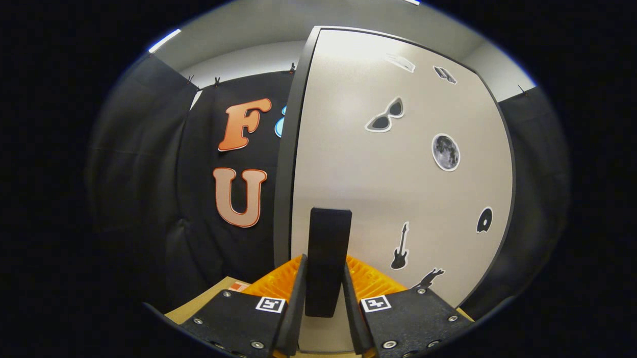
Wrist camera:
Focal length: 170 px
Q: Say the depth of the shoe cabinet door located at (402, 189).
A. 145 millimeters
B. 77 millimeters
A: A. 145 millimeters
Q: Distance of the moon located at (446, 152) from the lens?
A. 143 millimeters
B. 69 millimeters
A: A. 143 millimeters
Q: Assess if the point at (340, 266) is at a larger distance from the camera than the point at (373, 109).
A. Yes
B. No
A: B. No
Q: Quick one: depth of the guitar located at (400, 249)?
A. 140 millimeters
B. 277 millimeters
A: A. 140 millimeters
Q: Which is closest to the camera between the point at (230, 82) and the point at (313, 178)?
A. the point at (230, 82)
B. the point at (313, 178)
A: B. the point at (313, 178)
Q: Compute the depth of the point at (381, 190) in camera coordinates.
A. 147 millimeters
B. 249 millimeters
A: A. 147 millimeters
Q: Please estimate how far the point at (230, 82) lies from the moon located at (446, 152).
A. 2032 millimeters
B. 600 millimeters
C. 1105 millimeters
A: C. 1105 millimeters
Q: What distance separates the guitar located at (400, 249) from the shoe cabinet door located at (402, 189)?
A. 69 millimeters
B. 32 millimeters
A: A. 69 millimeters
